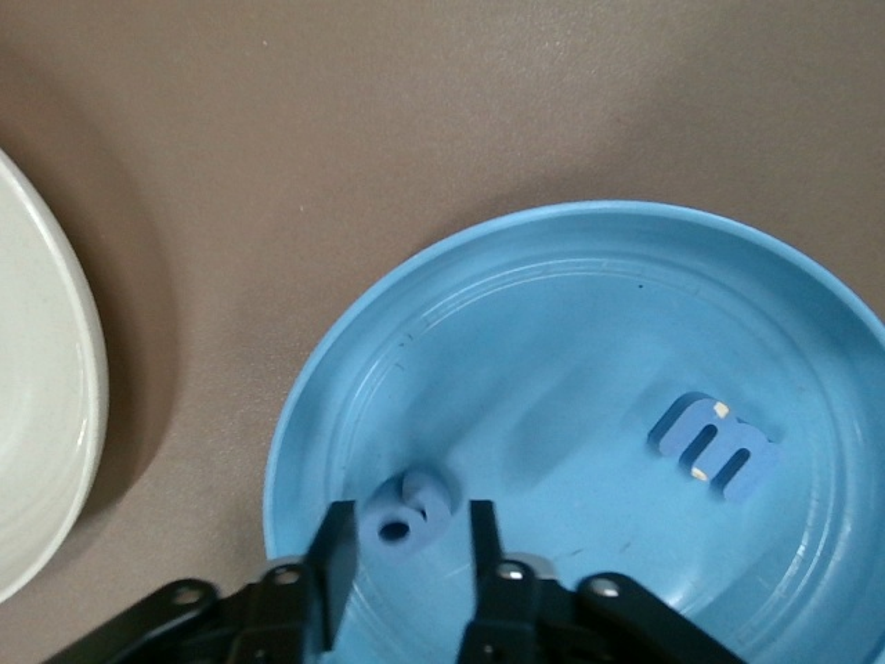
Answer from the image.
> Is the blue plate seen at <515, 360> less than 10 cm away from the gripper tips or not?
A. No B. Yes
B
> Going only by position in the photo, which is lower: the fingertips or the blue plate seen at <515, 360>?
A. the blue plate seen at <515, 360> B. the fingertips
B
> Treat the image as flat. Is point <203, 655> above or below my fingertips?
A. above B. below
B
